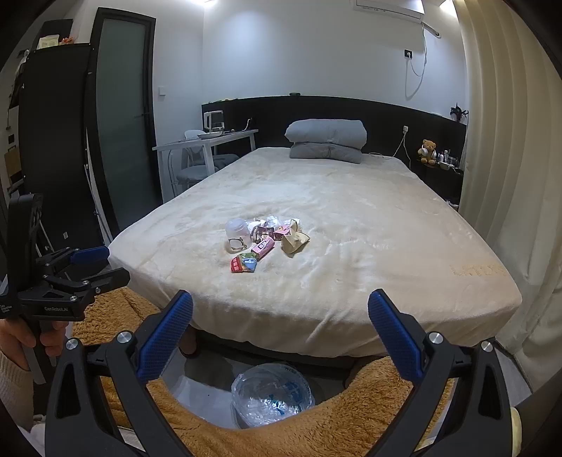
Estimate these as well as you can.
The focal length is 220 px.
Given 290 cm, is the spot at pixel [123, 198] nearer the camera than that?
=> Yes
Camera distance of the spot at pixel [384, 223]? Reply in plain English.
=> Estimated at 71.3 cm.
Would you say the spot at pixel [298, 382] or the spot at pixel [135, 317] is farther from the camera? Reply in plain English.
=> That's the spot at pixel [298, 382].
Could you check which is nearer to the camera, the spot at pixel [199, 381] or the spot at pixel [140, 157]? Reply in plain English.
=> The spot at pixel [199, 381] is the nearer one.
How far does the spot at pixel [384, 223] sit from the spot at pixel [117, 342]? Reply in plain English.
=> approx 79.5 cm
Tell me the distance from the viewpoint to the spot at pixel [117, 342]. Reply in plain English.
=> I'd estimate 6.8 cm.
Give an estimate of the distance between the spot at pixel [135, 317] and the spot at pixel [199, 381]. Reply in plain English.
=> roughly 46.8 cm
